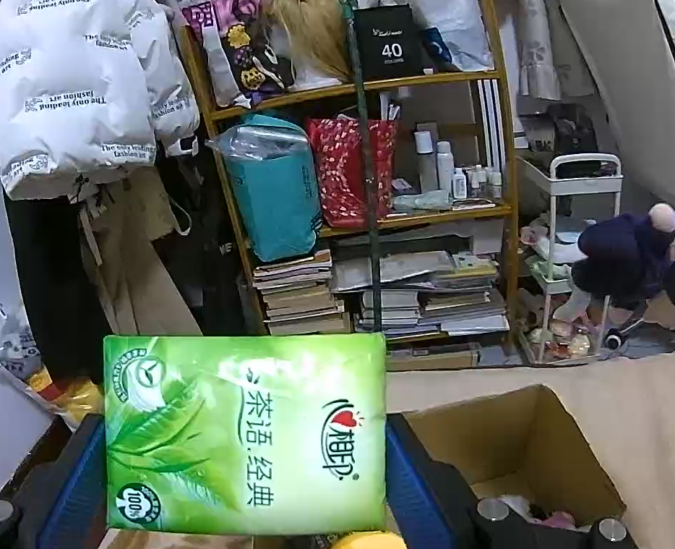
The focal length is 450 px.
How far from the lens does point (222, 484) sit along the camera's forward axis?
0.307 ft

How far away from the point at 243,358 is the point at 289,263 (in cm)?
95.6

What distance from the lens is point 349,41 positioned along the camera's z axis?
0.873 metres

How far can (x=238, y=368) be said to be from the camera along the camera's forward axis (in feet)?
0.334

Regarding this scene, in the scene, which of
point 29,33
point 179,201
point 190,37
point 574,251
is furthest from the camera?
point 179,201

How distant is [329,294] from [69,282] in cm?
61.0

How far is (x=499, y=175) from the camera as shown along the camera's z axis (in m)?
1.054

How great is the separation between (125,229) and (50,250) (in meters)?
0.184

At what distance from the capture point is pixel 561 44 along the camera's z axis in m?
0.985

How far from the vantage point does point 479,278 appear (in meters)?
1.125

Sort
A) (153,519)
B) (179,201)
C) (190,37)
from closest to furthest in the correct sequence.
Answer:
(153,519) → (190,37) → (179,201)

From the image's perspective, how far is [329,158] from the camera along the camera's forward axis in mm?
976

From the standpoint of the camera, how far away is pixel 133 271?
0.941m

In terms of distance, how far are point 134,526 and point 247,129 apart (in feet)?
3.034

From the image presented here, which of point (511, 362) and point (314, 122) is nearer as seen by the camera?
point (314, 122)

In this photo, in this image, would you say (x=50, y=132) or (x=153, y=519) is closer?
(x=153, y=519)

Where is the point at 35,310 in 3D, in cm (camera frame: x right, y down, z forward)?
(-63.3, 7.0, 78.6)

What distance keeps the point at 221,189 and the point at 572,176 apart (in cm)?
83.5

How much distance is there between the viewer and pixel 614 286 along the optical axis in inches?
6.57

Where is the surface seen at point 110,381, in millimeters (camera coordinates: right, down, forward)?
(-56, 26, 98)

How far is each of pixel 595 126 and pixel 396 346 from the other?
900 millimetres

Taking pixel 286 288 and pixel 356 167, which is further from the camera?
pixel 286 288

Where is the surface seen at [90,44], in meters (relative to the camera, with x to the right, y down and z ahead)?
(-0.385, -0.395, 0.586)
